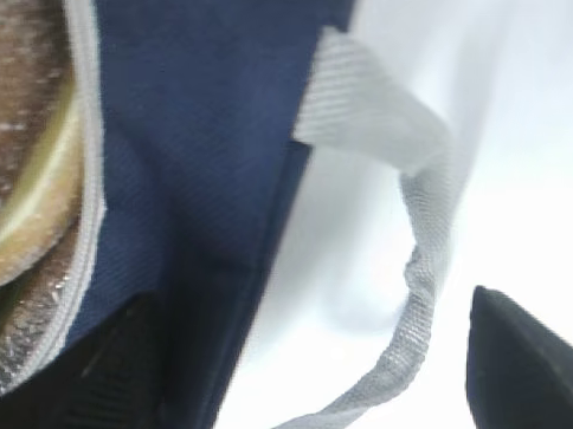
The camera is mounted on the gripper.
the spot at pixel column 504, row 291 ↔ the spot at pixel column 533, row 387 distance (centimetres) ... 15.0
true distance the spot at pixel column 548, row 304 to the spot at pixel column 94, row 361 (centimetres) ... 18.9
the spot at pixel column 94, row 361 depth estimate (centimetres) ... 9.1
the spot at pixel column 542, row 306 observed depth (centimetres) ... 22.6
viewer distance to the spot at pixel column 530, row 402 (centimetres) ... 8.8
